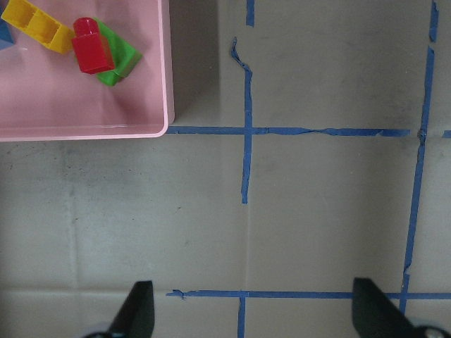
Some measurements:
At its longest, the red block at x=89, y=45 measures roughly 6.2 centimetres.
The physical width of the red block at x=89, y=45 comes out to 3.7 centimetres.
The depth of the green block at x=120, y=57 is 39.8 centimetres.
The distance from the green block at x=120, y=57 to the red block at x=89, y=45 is 4.0 centimetres.
